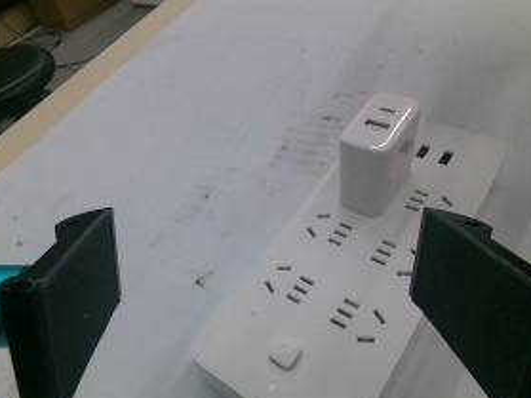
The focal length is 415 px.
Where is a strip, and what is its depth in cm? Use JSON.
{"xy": [339, 286], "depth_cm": 21.1}
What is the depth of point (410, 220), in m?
0.229
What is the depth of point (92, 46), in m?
2.178
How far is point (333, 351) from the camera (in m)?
0.190
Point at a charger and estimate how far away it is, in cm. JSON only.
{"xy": [379, 155], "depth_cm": 20.7}
